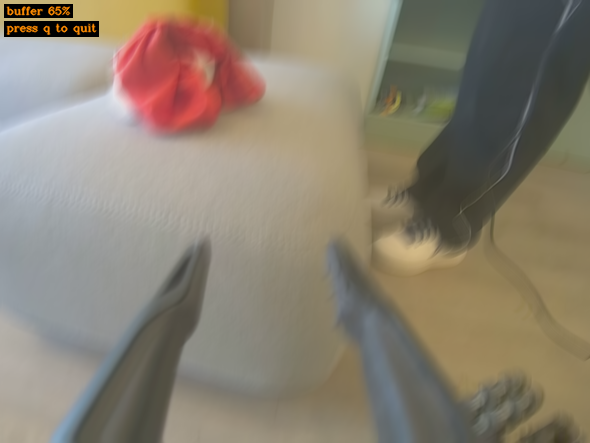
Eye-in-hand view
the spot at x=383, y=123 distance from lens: 151.5 centimeters
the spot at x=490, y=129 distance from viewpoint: 60.1 centimeters
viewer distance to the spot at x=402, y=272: 81.0 centimeters
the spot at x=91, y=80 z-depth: 67.6 centimeters
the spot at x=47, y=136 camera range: 35.9 centimeters
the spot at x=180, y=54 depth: 39.0 centimeters
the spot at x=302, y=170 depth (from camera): 36.7 centimeters
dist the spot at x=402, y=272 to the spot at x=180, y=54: 70.3 centimeters
